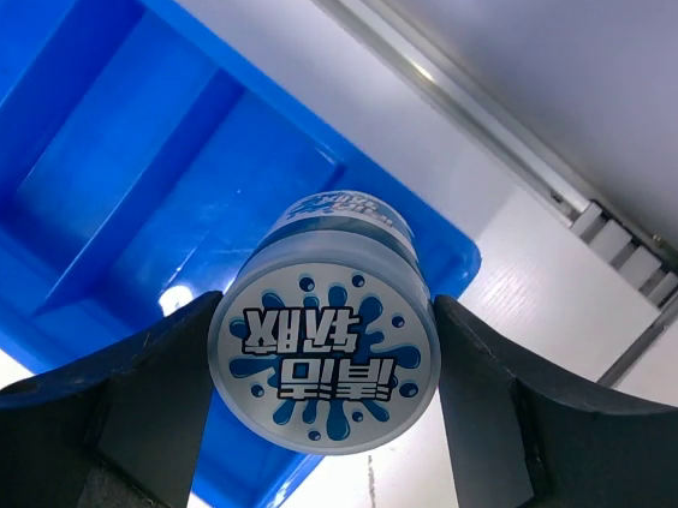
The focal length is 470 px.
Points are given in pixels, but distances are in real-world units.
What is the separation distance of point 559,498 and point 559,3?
225 mm

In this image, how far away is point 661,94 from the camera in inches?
8.69

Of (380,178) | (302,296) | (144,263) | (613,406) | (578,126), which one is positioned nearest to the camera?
(613,406)

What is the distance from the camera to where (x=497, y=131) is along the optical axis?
1.088 ft

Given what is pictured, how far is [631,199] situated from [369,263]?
286mm

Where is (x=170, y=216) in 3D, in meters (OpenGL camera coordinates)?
(-0.114, 0.025, -0.318)

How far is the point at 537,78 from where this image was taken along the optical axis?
279 mm

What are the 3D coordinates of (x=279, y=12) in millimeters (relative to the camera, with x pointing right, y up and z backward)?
(-39, 158, -303)

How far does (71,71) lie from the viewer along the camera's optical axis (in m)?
0.284

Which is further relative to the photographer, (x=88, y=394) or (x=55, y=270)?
(x=55, y=270)

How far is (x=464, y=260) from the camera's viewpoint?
0.236m

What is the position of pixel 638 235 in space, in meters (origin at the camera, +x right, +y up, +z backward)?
(0.219, 0.013, -0.338)

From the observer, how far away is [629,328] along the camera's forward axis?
32.4cm

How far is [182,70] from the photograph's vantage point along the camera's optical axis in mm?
307

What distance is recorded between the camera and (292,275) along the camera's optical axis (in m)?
0.115

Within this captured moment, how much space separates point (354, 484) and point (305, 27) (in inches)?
12.50

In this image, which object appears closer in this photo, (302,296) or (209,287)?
(302,296)

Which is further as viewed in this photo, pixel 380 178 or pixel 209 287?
pixel 209 287

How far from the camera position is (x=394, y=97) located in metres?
0.308

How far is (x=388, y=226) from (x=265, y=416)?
66 mm

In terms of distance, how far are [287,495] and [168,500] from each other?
6.67 inches

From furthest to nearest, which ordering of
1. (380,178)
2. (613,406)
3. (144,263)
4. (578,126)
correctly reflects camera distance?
(144,263) → (578,126) → (380,178) → (613,406)

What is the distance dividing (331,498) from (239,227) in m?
0.205
